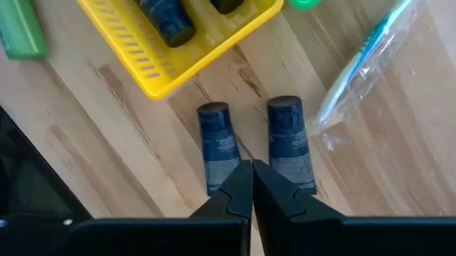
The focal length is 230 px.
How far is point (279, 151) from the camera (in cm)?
20.2
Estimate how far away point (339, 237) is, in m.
0.04
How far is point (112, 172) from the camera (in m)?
0.27
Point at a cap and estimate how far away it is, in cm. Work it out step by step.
Pixel: (283, 105)
Edges: (268, 113), (302, 110)
Span in the image = sqrt((302 - 268)^2 + (113 - 110)^2) = 34 px
Physical span: about 2.8 cm
Distance = focal length * physical span / span in the image = 230 * 2.8 / 34 = 18.9 cm
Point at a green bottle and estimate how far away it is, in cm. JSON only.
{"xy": [21, 34], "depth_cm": 21.0}
